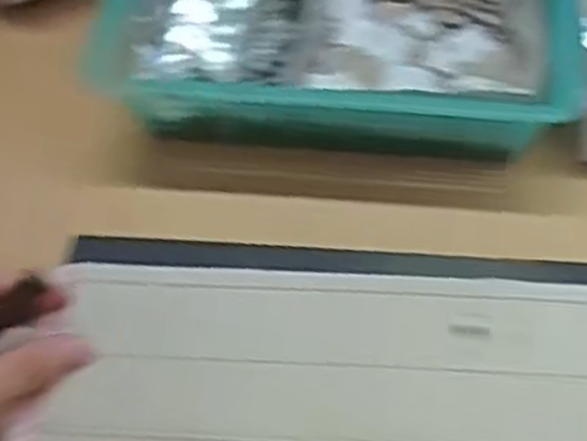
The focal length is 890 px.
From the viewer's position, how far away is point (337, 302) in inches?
16.26

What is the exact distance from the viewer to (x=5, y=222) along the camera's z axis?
1.598 ft

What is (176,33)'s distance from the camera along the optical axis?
51.7 centimetres

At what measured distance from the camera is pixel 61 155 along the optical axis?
1.755 feet

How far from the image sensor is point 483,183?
1.650ft

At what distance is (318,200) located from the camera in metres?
0.517

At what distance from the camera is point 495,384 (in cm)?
38.6

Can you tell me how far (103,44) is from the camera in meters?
0.489

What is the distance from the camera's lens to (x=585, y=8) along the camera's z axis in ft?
1.722
